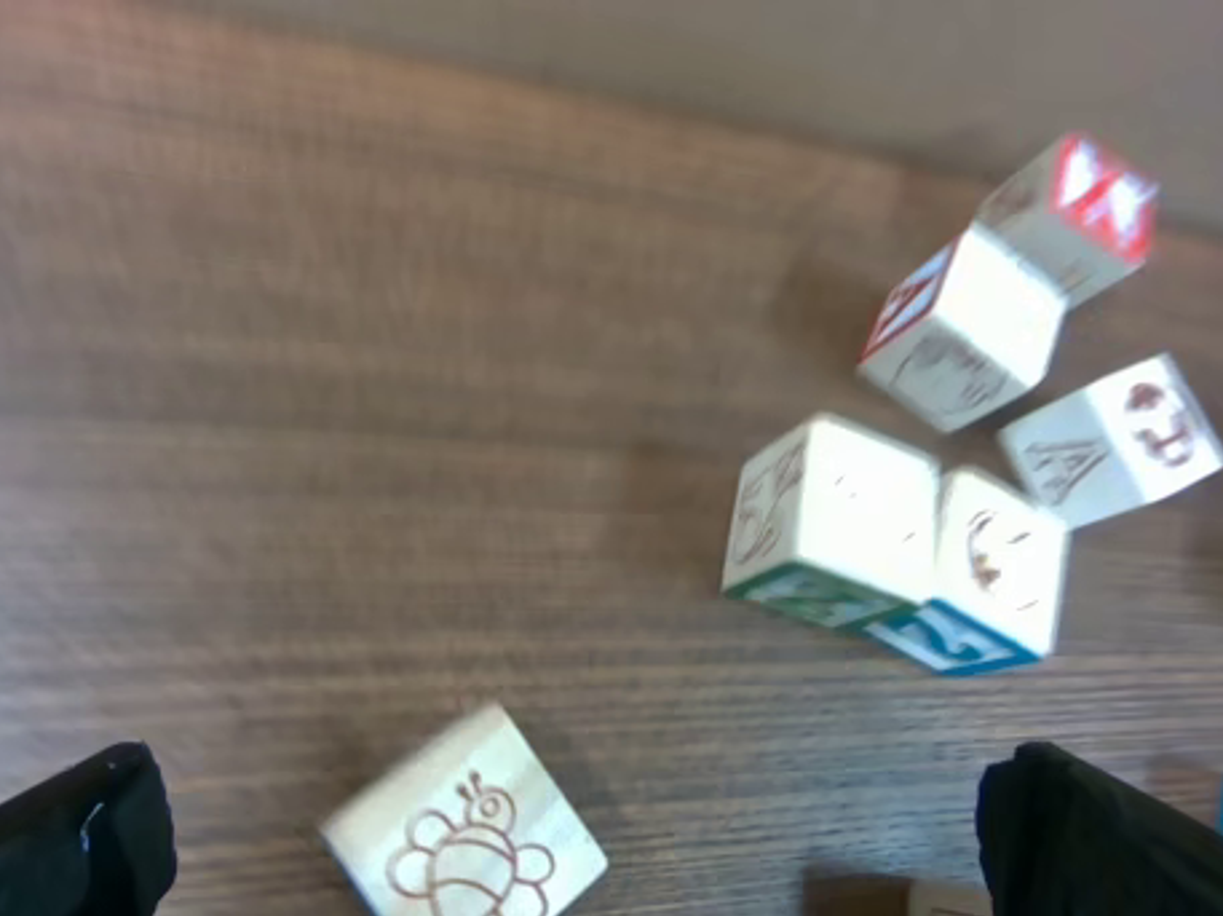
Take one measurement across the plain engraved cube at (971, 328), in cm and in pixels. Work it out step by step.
Physical size ~ 4.4 cm
Edges: (907, 409), (1024, 262)
Size in the image = sqrt((1024 - 907)**2 + (409 - 262)**2) = 188 px
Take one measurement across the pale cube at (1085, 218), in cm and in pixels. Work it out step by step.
Physical size ~ 4.0 cm
Edges: (1028, 167), (1137, 266)
Size in the image = sqrt((1137 - 1028)**2 + (266 - 167)**2) = 147 px
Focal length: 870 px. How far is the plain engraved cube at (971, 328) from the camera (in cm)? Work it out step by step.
Depth = focal length * physical size / size in the image = 870 * 4.4 / 188 = 20.4 cm
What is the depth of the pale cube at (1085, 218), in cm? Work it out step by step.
Depth = focal length * physical size / size in the image = 870 * 4.0 / 147 = 23.7 cm
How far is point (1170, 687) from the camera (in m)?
0.226
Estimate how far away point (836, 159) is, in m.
0.251
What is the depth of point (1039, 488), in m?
0.221
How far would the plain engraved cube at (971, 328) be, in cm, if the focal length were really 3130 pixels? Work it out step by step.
Depth = focal length * physical size / size in the image = 3130 * 4.4 / 188 = 73.3 cm
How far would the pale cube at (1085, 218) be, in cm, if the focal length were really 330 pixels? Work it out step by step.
Depth = focal length * physical size / size in the image = 330 * 4.0 / 147 = 9.0 cm
